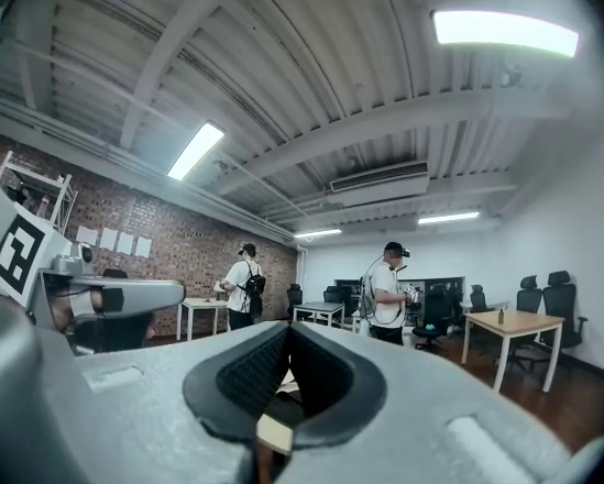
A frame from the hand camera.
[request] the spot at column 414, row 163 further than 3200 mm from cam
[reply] nope
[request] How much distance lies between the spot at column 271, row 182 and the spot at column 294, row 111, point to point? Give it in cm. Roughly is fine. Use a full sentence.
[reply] The estimated distance from the spot at column 294, row 111 to the spot at column 271, row 182 is 151 cm.
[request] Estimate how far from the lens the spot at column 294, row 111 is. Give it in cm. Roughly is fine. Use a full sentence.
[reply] The spot at column 294, row 111 lies at roughly 161 cm from the camera.
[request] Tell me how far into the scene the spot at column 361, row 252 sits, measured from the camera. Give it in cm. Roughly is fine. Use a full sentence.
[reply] In camera coordinates, the spot at column 361, row 252 has a depth of 495 cm.
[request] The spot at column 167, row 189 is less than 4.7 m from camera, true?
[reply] yep
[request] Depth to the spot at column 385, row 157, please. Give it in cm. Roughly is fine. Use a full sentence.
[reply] Seen from the camera, the spot at column 385, row 157 lies at a depth of 224 cm.
